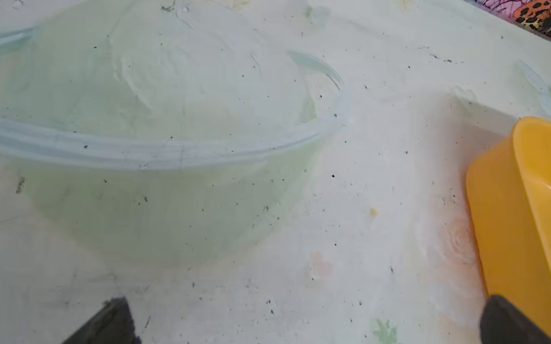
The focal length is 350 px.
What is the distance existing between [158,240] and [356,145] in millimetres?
163

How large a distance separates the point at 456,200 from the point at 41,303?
0.298 m

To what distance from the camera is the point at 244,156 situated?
25.3 centimetres

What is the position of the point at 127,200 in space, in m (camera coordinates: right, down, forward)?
(-0.084, 0.013, 0.217)

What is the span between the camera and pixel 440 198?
303mm

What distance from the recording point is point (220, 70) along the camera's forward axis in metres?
0.271

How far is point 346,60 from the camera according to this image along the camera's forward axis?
0.326 metres

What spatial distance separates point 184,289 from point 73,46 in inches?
6.35

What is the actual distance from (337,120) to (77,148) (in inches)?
7.28

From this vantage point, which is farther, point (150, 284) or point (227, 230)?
point (227, 230)

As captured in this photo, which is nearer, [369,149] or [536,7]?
[369,149]

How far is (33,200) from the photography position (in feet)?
0.663

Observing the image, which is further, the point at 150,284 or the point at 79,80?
the point at 79,80

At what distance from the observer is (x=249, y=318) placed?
21.9 cm

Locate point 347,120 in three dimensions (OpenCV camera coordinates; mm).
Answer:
(63, -43, 299)

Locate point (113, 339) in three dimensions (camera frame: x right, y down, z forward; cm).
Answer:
(-3.8, 3.7, 9.6)

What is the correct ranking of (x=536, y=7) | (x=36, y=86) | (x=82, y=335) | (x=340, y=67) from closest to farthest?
1. (x=82, y=335)
2. (x=36, y=86)
3. (x=340, y=67)
4. (x=536, y=7)

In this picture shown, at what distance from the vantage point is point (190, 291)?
213 millimetres

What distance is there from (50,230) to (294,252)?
136 millimetres

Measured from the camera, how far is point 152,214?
0.219 meters

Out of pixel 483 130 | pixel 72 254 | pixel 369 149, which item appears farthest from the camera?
pixel 483 130

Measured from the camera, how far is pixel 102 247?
20.6 cm

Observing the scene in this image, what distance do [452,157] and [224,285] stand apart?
0.240 metres
